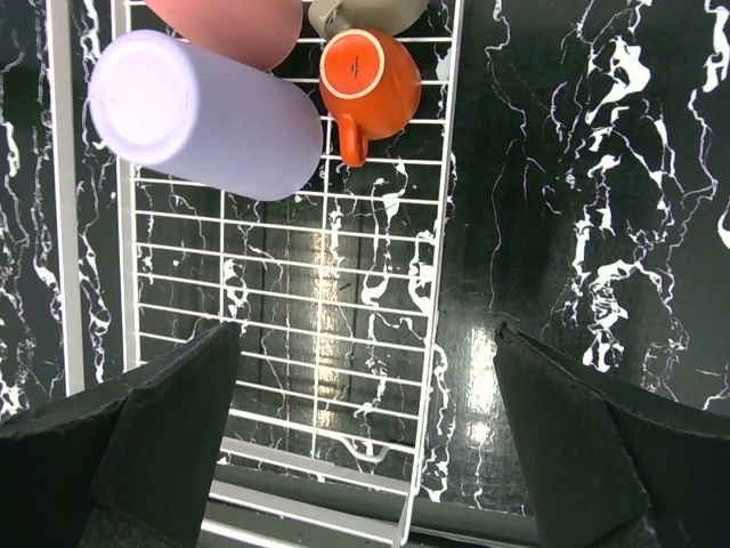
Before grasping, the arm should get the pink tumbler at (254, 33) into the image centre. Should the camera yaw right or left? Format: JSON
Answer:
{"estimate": "left"}
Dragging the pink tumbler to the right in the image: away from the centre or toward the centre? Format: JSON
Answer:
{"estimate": "toward the centre"}
